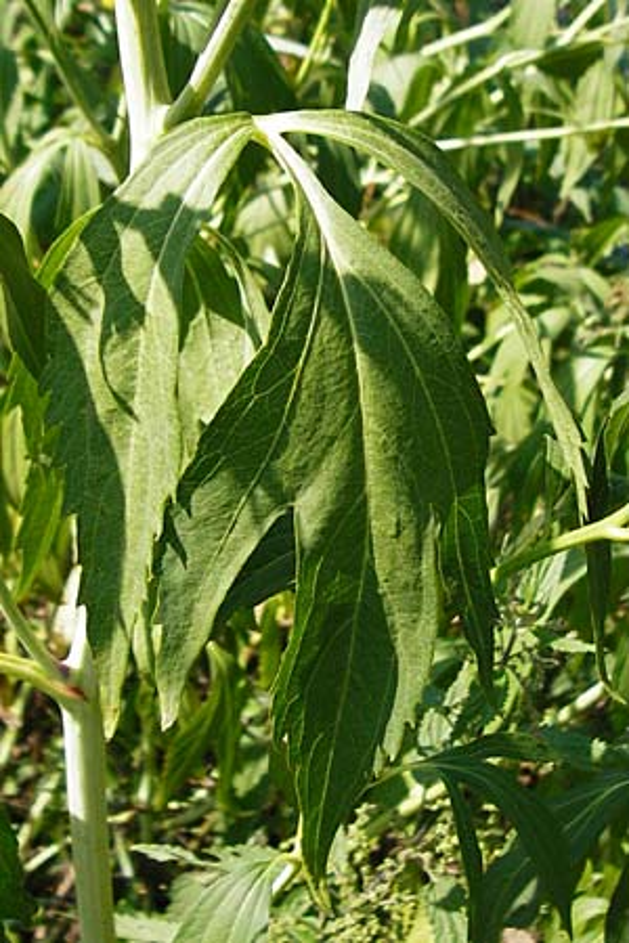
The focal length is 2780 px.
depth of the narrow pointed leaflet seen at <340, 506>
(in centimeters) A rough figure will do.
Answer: 53 cm
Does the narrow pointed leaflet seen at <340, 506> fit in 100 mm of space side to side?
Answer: Yes
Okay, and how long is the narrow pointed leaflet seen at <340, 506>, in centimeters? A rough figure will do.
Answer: 14 cm
